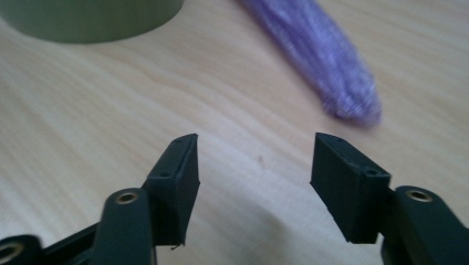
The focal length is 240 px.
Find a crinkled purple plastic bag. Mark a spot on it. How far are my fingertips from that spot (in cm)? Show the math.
Where the fingertips would meet: at (253, 146), depth ≈ 11.2 cm
Crinkled purple plastic bag: at (318, 48), depth ≈ 18.1 cm
Forward = object depth − fingertip depth = 18.1 − 11.2 = 6.9 cm
Right of the fingertips ≈ 5.5 cm
Down from the fingertips ≈ -7.1 cm
Straight-line distance = √(forward² + right² + down²) = √(6.9² + 5.5² + (-7.1)²) = 11.3 cm
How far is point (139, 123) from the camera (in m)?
0.152
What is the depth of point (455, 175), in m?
0.150
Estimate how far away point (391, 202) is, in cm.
6.7
